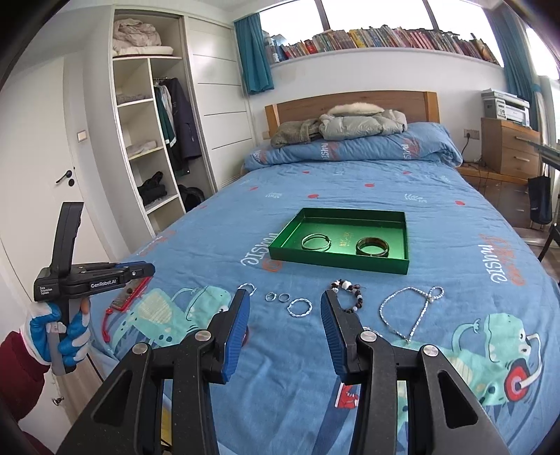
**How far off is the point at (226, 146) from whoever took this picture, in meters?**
~1.719 m

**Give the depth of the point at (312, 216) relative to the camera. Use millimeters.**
~635 mm

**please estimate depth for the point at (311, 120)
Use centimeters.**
~143.1 cm

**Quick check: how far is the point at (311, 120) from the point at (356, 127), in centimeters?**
~38.0 cm

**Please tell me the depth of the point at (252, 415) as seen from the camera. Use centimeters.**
~20.8 cm

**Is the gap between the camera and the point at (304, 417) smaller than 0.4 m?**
yes

